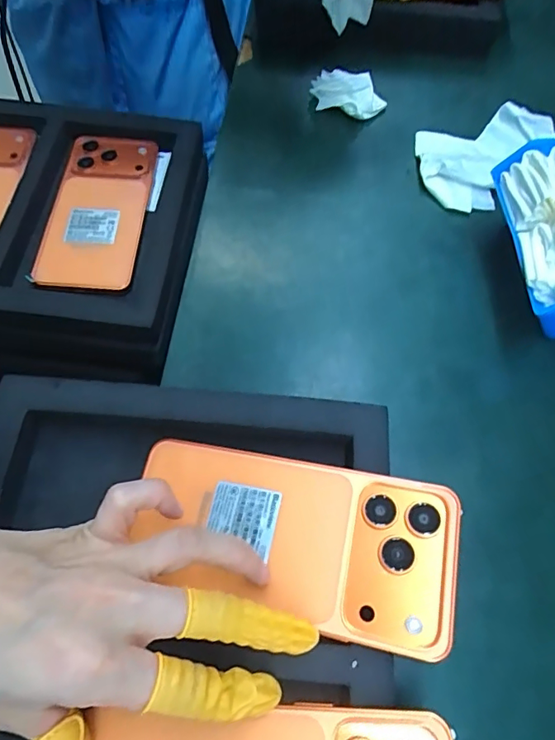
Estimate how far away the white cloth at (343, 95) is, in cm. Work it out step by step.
Opposite edges: (310, 94), (385, 101)
Physical size parallel to the image plane ≈ 6.5 cm
Apparent size = √((385 - 310)² + (101 - 94)²) = 75 px
Focal length ≈ 480 px
Distance = focal length × physical size / apparent size = 480 × 6.5 / 75 = 41.6 cm
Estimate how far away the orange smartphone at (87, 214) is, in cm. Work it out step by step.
Opposite edges: (111, 137), (78, 288)
Physical size parallel to the image plane ≈ 13.2 cm
Apparent size = √((111 - 78)² + (288 - 137)²) = 155 px
Distance = focal length × physical size / apparent size = 480 × 13.2 / 155 = 40.9 cm
